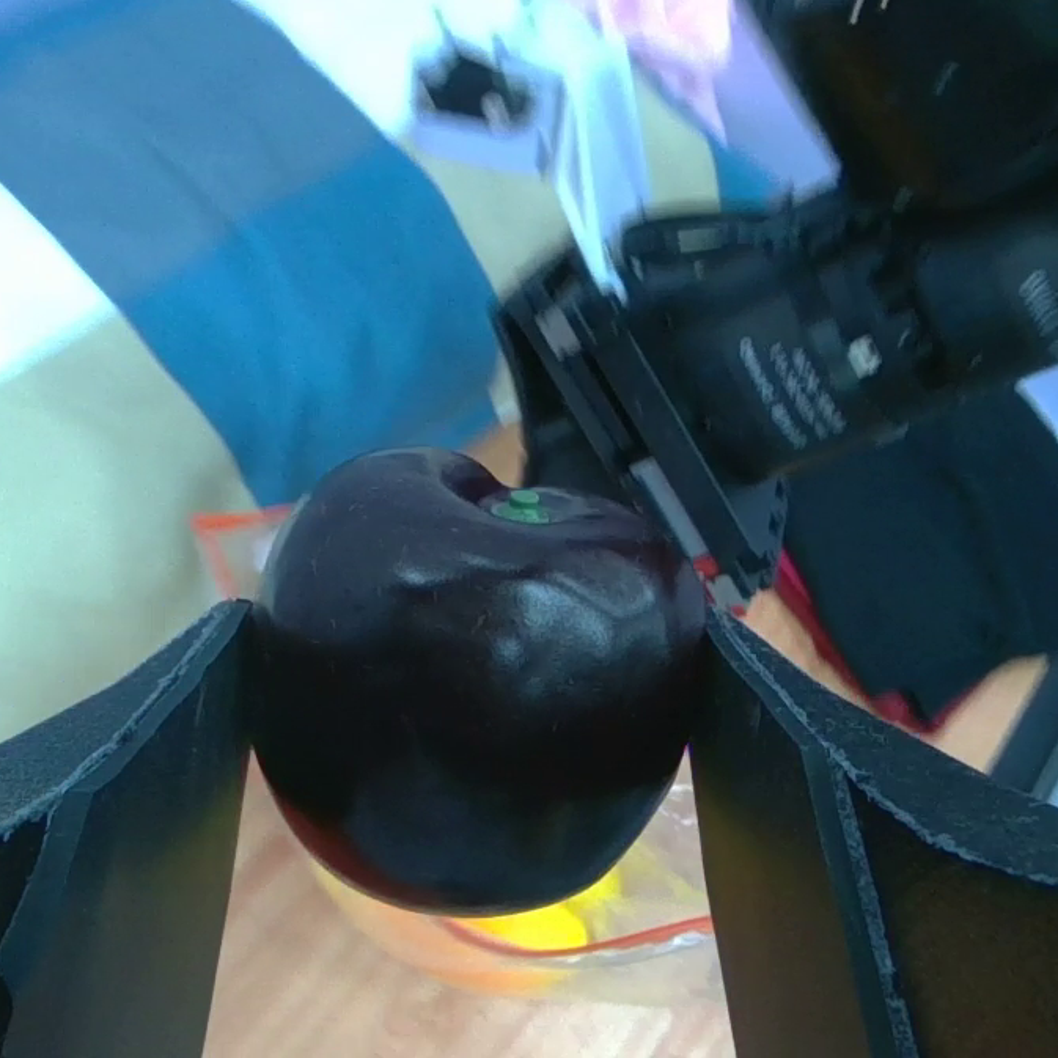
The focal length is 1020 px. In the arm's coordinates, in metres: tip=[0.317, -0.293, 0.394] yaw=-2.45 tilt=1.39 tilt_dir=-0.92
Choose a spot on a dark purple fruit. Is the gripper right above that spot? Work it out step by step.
Dark purple fruit: at (477, 706)
Where the gripper would land: (475, 633)
Offset right in the image ≈ -0.005 m
Offset up in the image ≈ -0.019 m
Image right, in the arm's axes = (cos(yaw), sin(yaw)) = (cos(-2.45), sin(-2.45)) = (-0.770, -0.638)
Image up, in the arm's axes = (-sin(yaw), cos(yaw)) = (0.638, -0.770)
Move = offset right × image right + offset up × image up = -0.005 × (-0.770, -0.638) + (-0.019) × (0.638, -0.770) = (-0.008, 0.018) m
New position = tip + move = (0.317, -0.293) + (-0.008, 0.018) = (0.309, -0.275) m
Length of the move = √((-0.008)² + 0.018²) = 0.01970 m
Lined up (within 0.02 m)? 0.01970 < 0.02, so yes
